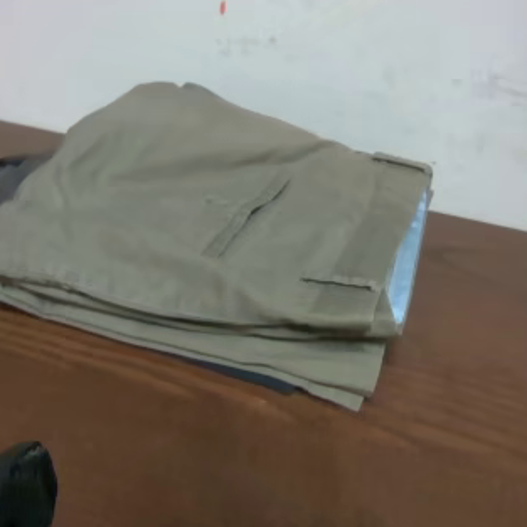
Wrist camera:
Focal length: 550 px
Is the khaki garment seen at 197,234's width under 100 millimetres? No.
Could you estimate how far the khaki garment seen at 197,234 is from the camera in mm? 369
